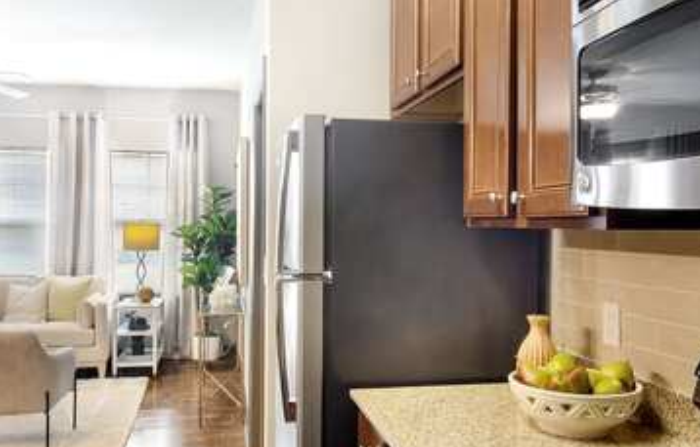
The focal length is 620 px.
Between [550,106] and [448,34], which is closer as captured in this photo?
[550,106]

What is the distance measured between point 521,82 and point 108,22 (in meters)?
3.59

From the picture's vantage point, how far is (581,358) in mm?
1780

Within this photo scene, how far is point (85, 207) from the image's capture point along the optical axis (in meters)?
5.97

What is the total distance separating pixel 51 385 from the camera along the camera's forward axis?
11.4 feet

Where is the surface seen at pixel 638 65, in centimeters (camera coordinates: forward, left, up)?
(100, -45, 25)

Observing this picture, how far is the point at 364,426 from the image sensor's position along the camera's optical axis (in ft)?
5.55

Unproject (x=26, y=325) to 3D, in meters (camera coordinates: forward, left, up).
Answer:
(5.31, 2.84, -0.89)

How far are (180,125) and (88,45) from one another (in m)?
1.55

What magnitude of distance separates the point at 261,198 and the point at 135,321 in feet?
8.99

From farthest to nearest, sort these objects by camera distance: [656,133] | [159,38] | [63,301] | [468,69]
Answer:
[63,301] > [159,38] > [468,69] > [656,133]

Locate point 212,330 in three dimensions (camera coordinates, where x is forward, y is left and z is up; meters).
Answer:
(5.79, 1.31, -1.01)

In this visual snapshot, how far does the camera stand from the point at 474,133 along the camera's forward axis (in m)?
1.67

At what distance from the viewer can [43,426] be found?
4.08 meters

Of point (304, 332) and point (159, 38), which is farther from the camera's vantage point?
point (159, 38)

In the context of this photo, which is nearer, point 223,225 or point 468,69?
point 468,69

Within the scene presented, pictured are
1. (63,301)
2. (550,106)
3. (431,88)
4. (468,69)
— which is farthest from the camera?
(63,301)

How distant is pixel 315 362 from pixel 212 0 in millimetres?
2777

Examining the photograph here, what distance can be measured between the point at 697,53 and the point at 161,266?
593cm

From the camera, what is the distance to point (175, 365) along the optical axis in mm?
5990

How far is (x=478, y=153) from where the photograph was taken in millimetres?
1646

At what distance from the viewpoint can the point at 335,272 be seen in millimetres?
1805

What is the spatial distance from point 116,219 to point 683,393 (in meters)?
5.67
